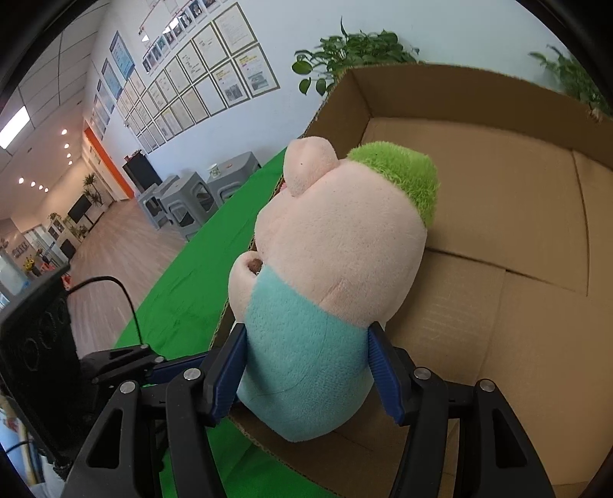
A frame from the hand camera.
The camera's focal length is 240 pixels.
the spot at pixel [176, 405] depth estimate: 0.061 metres
the spot at pixel [216, 138] observed depth: 1.624 metres
the spot at pixel [141, 218] minus the spot at pixel [184, 169] depth: 0.739 metres
estimated depth of the spot at pixel [227, 360]: 0.089 metres
